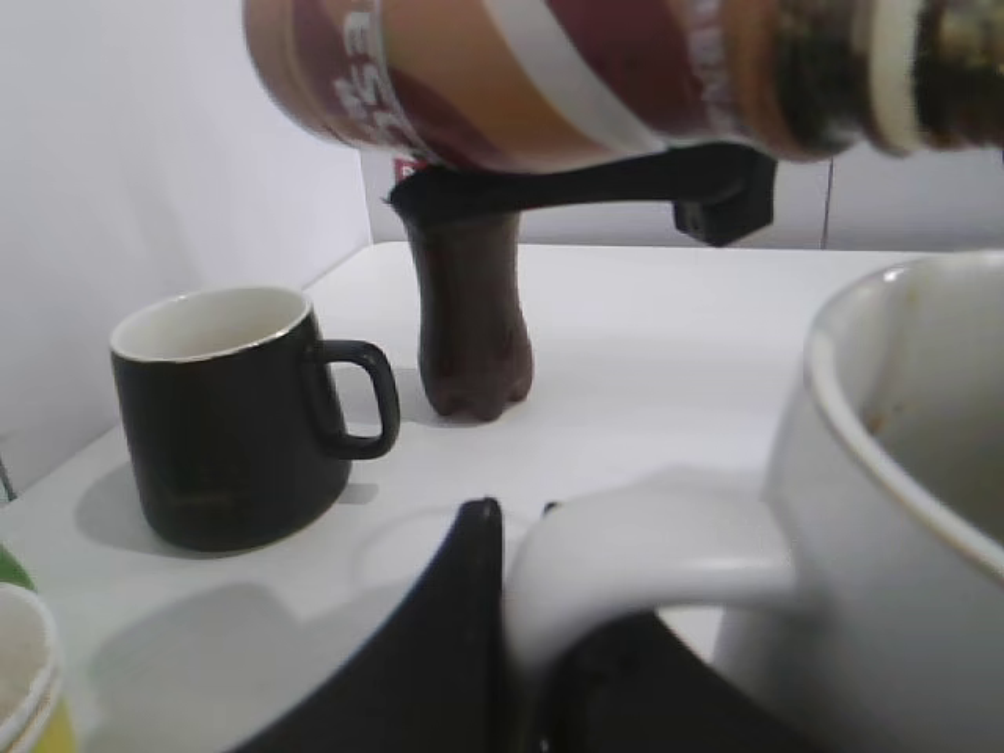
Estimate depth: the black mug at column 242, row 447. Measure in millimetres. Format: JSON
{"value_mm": 309}
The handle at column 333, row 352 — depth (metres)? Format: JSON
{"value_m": 0.332}
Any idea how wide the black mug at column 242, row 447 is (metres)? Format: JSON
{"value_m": 0.110}
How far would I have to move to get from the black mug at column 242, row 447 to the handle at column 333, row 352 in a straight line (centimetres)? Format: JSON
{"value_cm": 5.4}
